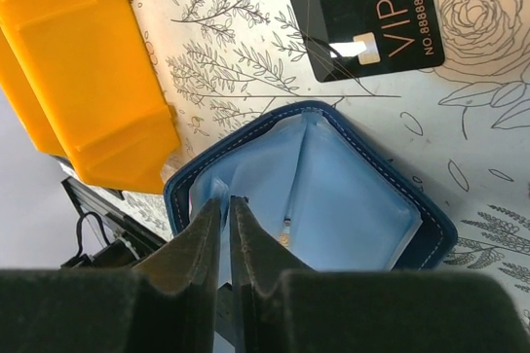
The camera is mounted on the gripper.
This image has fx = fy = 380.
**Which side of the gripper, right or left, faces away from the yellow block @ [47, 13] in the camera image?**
right

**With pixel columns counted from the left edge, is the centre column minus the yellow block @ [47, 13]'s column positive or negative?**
positive

